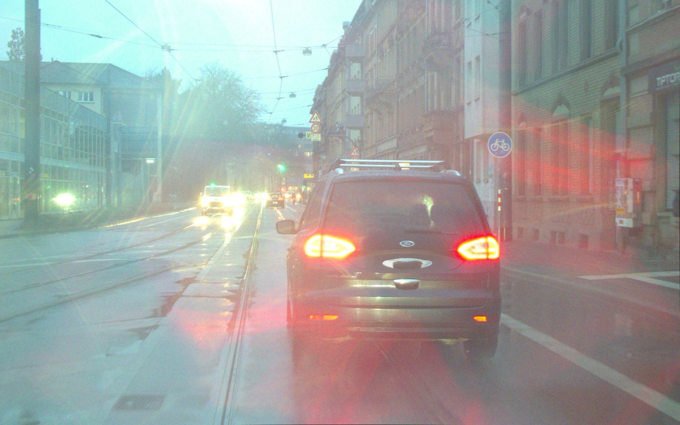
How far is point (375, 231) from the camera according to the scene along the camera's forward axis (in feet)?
31.6

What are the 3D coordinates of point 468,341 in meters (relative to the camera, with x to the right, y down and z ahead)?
(1.03, 1.04, 9.57)

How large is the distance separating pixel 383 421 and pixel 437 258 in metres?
1.35

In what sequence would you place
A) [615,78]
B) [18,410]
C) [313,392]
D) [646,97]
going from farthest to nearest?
[615,78] > [646,97] > [313,392] > [18,410]

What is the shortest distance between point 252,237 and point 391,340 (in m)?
1.36

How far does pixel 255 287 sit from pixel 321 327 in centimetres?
61

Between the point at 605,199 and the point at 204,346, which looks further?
the point at 605,199

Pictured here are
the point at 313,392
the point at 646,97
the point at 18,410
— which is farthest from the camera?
the point at 646,97

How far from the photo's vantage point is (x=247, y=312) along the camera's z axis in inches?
377

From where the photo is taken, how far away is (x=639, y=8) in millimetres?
25998

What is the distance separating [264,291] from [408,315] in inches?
45.4

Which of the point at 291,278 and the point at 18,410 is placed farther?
the point at 291,278

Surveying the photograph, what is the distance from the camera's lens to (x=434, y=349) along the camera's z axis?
31.3 feet

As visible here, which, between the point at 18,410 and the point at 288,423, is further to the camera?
the point at 288,423

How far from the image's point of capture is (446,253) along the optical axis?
962 cm

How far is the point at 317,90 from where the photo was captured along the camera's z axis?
71.5 m

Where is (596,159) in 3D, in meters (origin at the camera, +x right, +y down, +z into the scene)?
(6.43, -1.19, 30.11)

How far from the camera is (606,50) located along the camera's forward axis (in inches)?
1135

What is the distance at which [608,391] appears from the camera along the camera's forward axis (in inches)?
373

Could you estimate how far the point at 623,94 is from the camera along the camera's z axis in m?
27.6

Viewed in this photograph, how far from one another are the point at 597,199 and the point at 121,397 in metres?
21.9

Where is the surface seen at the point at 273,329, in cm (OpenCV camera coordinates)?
(-51, 96, 960)

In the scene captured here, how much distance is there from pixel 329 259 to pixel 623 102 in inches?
766
